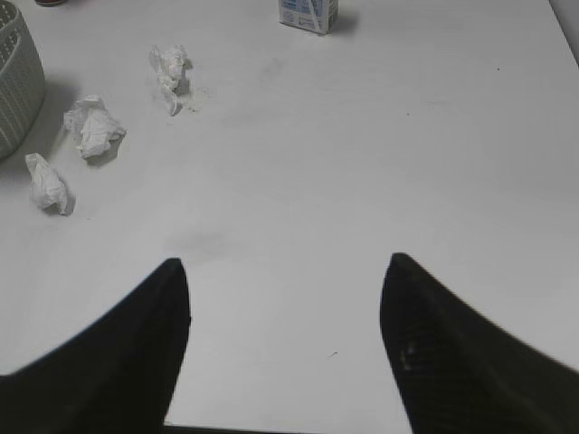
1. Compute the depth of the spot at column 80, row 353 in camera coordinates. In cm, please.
7.6
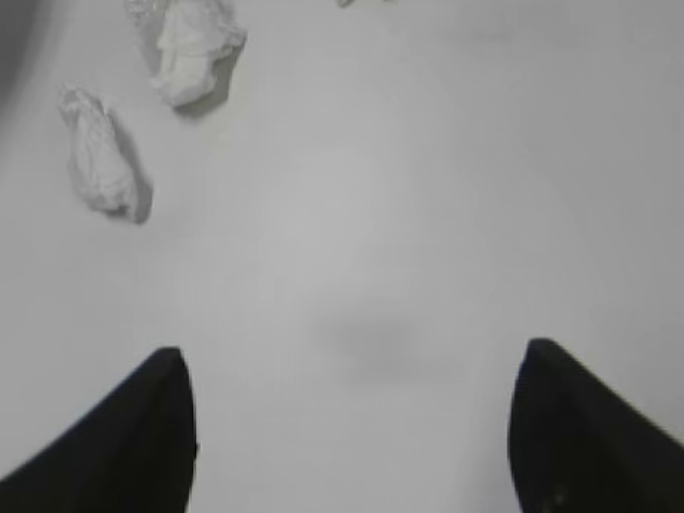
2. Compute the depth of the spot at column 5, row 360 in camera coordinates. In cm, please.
36.7
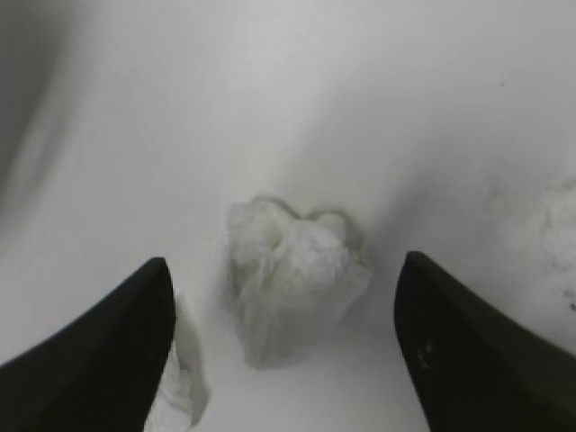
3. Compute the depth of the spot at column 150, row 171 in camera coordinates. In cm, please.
15.7
